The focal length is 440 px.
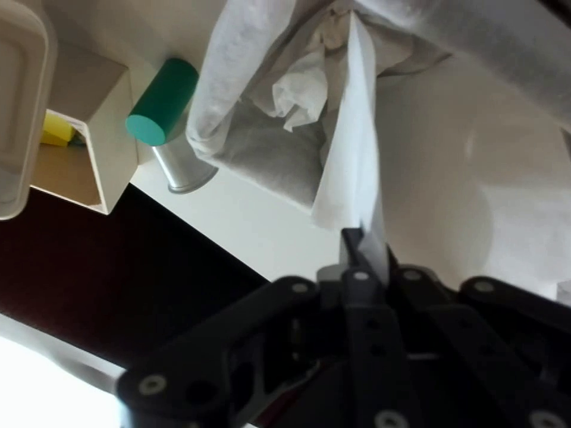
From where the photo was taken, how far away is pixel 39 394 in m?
1.02

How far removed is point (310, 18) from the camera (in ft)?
0.71

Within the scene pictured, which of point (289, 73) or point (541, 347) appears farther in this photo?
point (289, 73)

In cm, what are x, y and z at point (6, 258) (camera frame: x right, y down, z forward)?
(-55.4, 8.9, 86.1)

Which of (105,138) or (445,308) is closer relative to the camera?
(445,308)

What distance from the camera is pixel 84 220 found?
0.93 meters

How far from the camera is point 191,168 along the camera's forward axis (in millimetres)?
354

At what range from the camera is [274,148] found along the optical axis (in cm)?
24.6

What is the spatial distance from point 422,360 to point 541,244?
144 millimetres

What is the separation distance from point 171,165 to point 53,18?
131mm

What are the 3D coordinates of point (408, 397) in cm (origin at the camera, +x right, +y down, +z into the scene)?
(2.1, 3.1, 7.4)

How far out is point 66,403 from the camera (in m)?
1.04

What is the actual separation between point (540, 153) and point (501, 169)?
0.02 meters

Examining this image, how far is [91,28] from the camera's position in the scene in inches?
12.15

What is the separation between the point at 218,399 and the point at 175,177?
0.951ft

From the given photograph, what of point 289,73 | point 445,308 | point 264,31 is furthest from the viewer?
point 289,73

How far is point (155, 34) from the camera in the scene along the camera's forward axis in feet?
0.98

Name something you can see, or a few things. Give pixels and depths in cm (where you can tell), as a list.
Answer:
- small pale box (102, 131): 32.3 cm
- white-lined brown basket (226, 71): 19.1 cm
- green cylinder (164, 98): 28.9 cm
- white napkin (357, 142)
